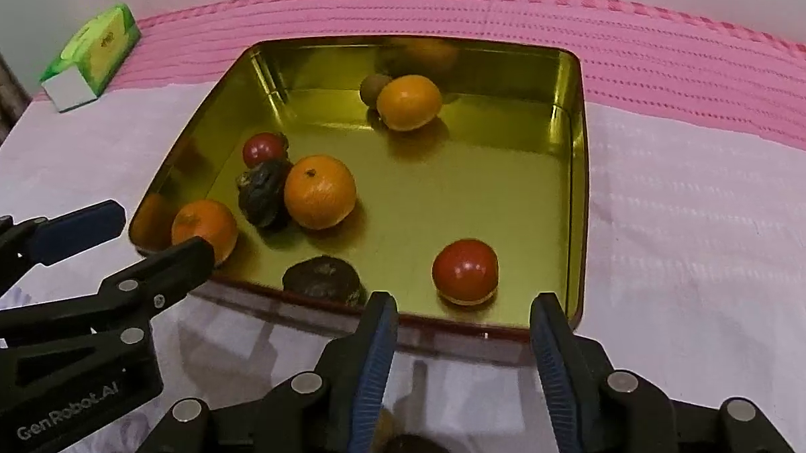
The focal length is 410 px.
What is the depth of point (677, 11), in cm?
34.4
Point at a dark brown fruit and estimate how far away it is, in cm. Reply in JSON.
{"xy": [329, 280], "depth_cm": 18.3}
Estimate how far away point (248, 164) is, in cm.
23.6
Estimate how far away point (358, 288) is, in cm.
19.2
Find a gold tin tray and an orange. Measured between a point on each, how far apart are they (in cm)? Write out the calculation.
Gold tin tray: pixel (496, 170), depth ≈ 24.8 cm
Orange: pixel (321, 188), depth ≈ 20.8 cm
Gap in the image plane ≈ 9.5 cm
Depth gap = 24.8 - 20.8 = 4.0 cm
Straight-line distance = sqrt(gap in the image plane^2 + depth gap^2) = sqrt(9.5^2 + 4.0^2) = 10.3 cm
